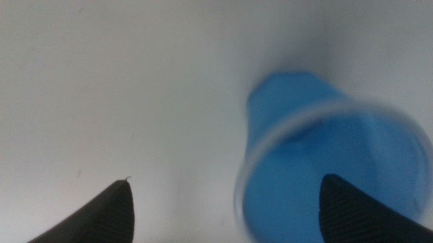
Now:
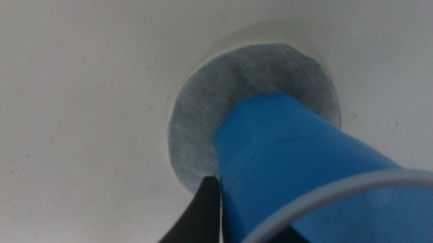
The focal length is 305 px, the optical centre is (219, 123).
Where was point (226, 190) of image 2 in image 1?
on the gripper
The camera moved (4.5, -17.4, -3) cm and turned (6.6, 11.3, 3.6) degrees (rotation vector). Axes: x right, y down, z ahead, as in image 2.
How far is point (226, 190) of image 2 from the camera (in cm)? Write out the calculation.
Match in image 1: it moves with the camera, so can't triangulate
Depth ≈ 11.5 cm
